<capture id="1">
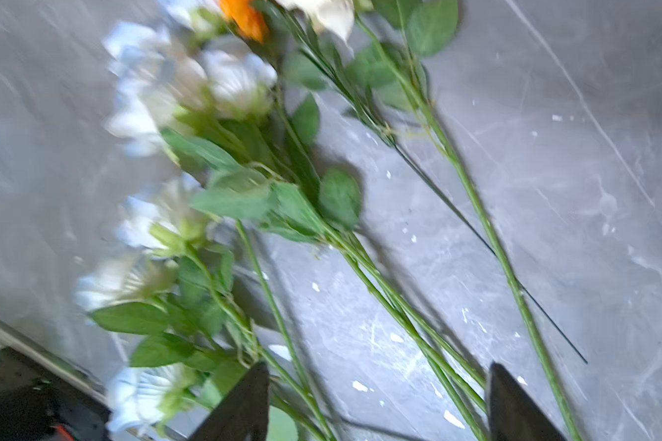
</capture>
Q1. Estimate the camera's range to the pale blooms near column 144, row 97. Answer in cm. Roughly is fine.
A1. 23 cm

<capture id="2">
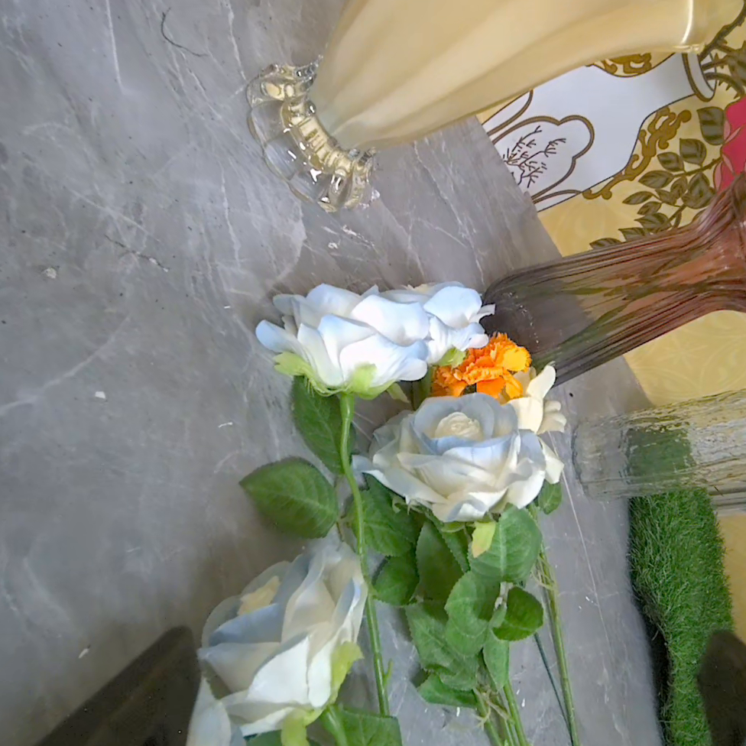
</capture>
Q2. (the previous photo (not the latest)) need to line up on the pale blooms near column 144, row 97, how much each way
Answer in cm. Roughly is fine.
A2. left by 16 cm / up by 4 cm

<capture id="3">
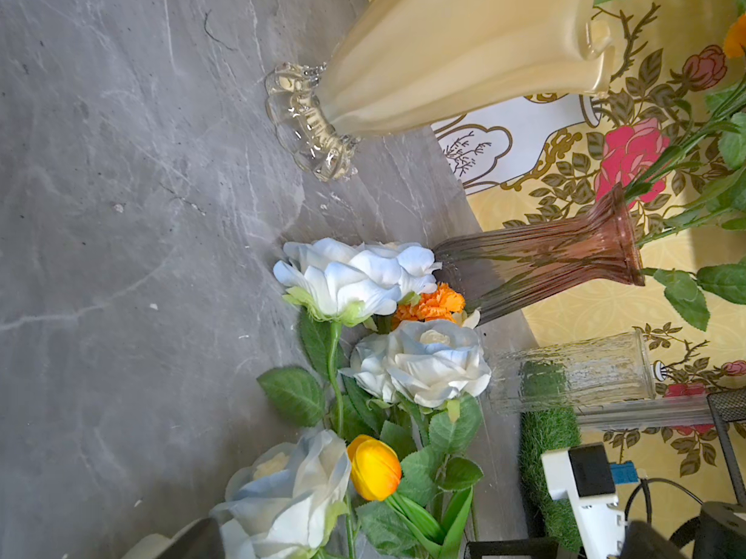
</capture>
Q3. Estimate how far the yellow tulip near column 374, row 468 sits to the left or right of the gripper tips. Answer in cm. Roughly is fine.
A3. left by 3 cm

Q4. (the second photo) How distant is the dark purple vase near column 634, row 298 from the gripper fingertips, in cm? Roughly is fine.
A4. 34 cm

